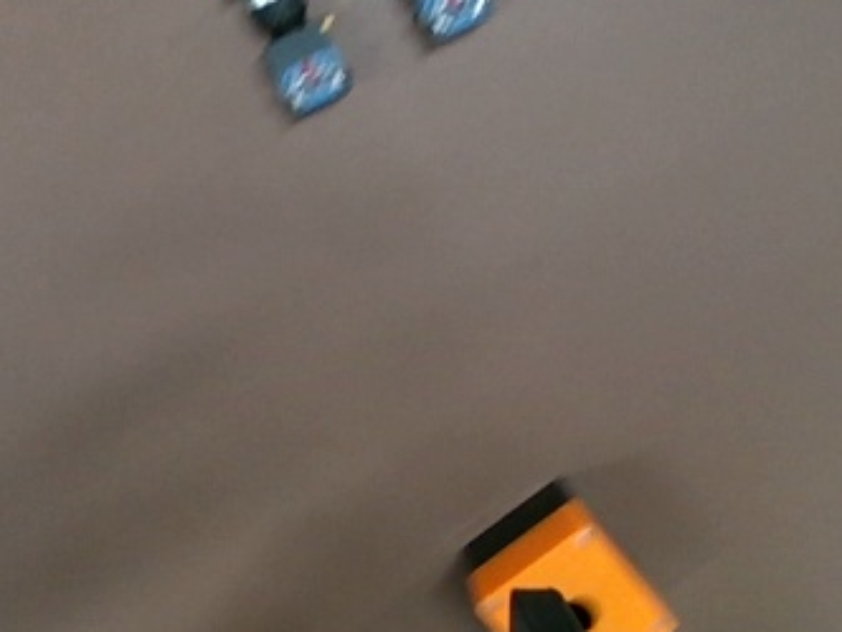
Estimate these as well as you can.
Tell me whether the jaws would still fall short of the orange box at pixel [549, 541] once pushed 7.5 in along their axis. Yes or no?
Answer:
Yes.
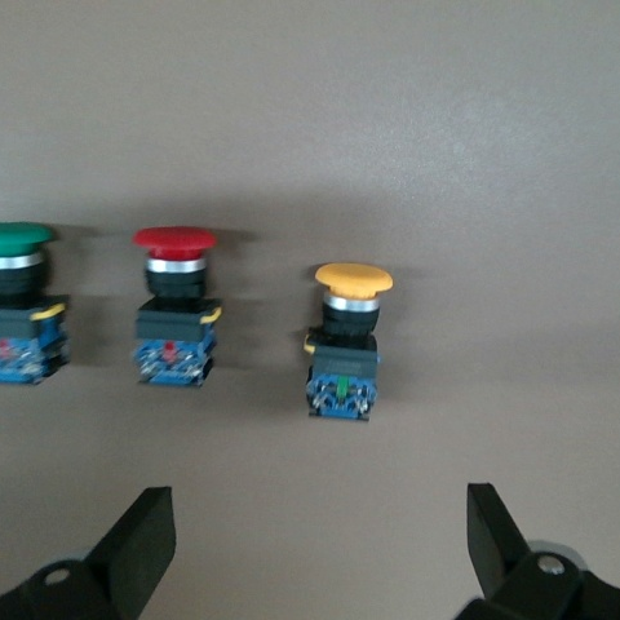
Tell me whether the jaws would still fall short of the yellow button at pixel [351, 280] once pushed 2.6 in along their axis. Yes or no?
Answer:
Yes.
